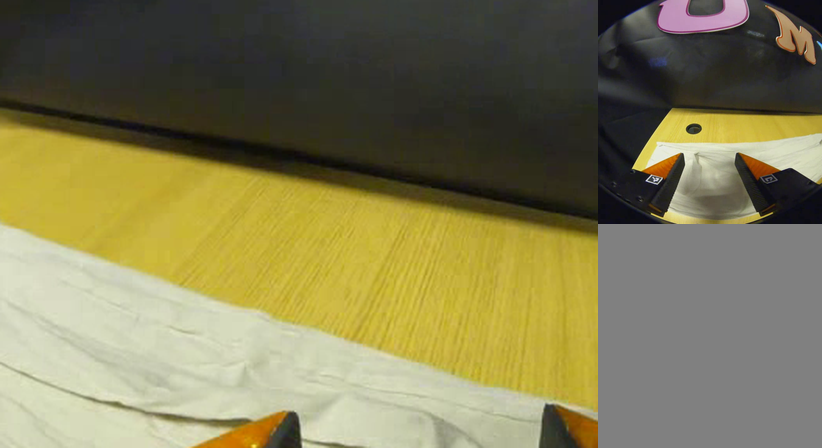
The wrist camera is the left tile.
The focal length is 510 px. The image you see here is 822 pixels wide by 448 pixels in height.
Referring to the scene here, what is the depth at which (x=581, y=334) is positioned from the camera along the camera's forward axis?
254mm

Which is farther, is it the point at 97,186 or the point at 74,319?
the point at 97,186

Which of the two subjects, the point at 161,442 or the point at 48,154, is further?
the point at 48,154

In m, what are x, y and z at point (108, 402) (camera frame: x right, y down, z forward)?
(-0.102, 0.100, 0.226)

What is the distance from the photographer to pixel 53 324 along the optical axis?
10.59 inches

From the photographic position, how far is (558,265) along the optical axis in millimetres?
308

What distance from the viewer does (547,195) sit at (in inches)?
13.57

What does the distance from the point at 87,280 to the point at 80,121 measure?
0.903ft

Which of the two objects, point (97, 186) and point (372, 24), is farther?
point (97, 186)

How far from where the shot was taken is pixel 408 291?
0.964 feet

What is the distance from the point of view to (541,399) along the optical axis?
8.32 inches

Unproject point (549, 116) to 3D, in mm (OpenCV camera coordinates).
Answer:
(166, -83, 298)

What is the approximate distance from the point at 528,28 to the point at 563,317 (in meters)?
0.208

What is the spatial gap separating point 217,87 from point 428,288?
23.8 centimetres

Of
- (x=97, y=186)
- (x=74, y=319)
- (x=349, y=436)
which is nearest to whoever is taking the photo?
(x=349, y=436)

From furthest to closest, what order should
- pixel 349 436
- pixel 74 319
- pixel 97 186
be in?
pixel 97 186, pixel 74 319, pixel 349 436

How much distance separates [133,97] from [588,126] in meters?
0.375

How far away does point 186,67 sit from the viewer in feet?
1.238

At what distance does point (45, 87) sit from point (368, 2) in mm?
348

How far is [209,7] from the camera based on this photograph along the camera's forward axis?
13.06 inches

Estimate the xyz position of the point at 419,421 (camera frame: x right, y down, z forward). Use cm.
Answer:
(5.0, 10.3, 20.5)

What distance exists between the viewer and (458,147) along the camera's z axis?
0.342 meters

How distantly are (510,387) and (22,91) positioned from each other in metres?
0.549
